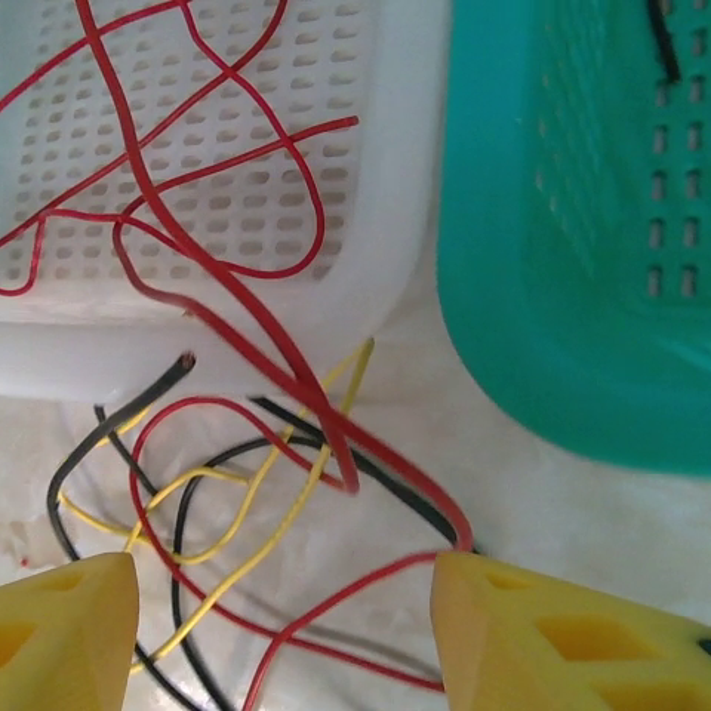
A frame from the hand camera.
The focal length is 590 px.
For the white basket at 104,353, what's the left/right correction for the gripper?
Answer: left by 0.039 metres
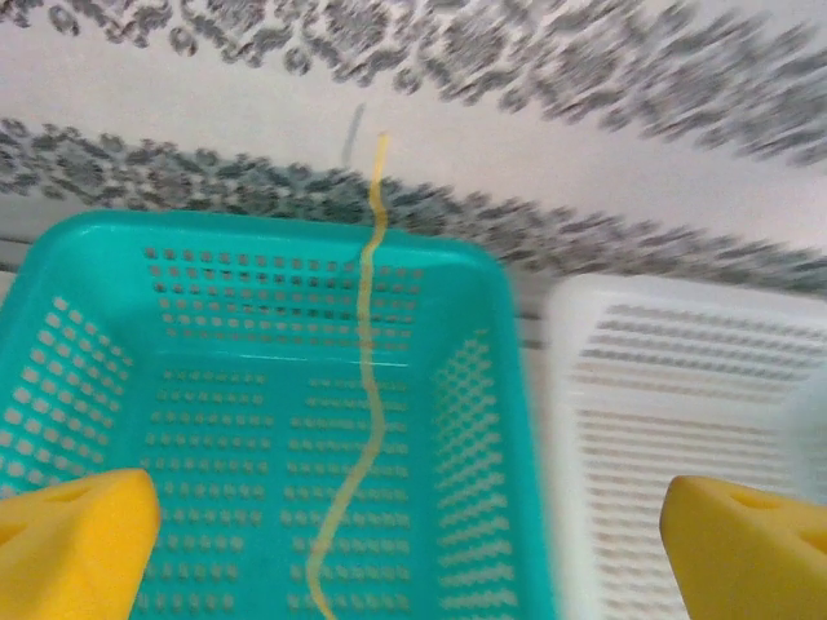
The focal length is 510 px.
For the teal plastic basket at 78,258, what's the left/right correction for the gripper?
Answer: left by 0.182 metres
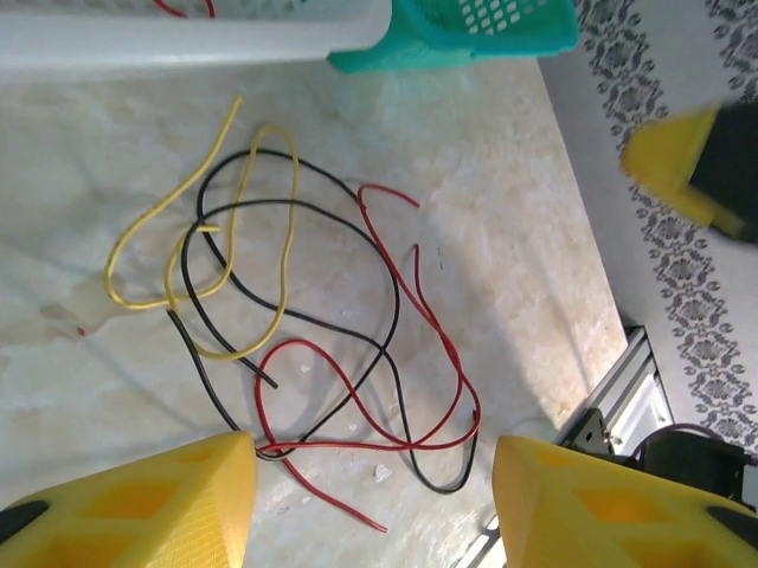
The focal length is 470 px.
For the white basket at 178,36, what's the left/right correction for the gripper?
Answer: left by 0.073 metres
